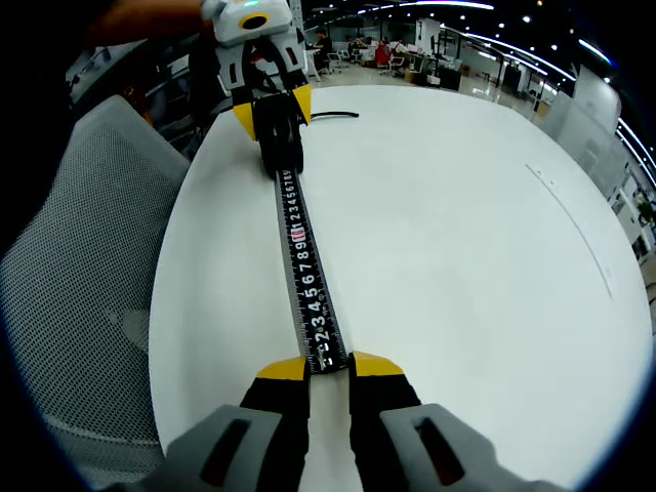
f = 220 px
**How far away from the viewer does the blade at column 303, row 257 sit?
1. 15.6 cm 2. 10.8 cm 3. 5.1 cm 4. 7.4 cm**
1. 15.6 cm

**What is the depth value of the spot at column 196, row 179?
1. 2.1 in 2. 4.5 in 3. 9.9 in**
3. 9.9 in

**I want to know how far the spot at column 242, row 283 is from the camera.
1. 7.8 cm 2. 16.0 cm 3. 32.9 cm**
2. 16.0 cm

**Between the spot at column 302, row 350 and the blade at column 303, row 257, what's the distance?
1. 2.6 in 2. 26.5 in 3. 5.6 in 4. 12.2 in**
1. 2.6 in

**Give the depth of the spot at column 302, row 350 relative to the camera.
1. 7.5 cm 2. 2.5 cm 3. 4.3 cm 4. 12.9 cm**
4. 12.9 cm

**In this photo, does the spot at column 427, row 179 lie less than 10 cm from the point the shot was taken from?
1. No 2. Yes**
1. No

